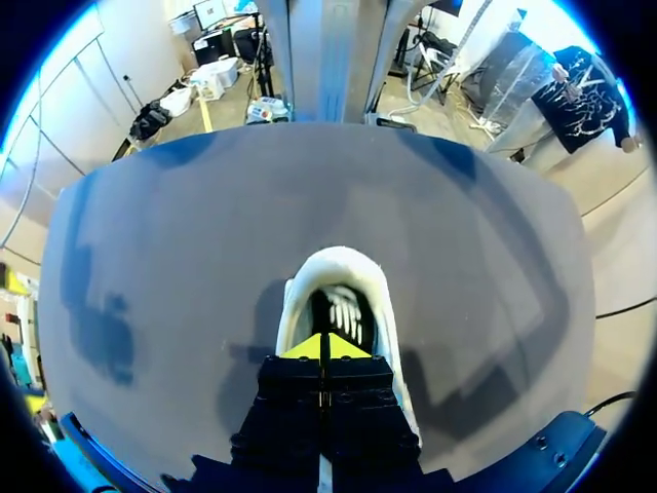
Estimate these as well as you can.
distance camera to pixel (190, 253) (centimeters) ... 22.1
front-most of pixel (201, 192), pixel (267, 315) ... pixel (267, 315)
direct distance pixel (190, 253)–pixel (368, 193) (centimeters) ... 22.5
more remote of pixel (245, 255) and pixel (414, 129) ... pixel (414, 129)
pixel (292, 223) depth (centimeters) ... 23.7
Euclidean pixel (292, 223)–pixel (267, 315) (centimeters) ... 10.3
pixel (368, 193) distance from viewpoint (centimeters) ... 25.3
